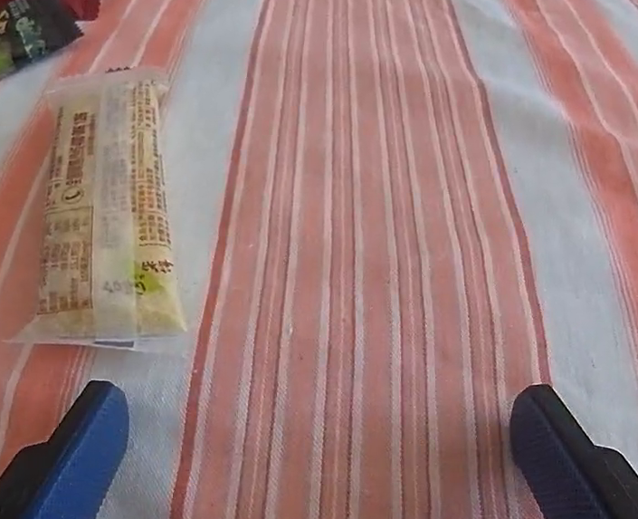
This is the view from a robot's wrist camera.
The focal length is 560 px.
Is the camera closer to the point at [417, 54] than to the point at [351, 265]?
No
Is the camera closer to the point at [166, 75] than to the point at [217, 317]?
No
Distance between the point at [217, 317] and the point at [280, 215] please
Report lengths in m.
0.035 metres
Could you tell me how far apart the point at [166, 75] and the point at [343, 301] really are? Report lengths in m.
0.114 metres
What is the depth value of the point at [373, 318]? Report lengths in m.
0.134 metres
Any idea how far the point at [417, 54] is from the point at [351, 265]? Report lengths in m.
0.101 metres
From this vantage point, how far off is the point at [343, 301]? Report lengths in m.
0.137 metres
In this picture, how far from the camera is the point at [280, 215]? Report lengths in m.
0.153 metres
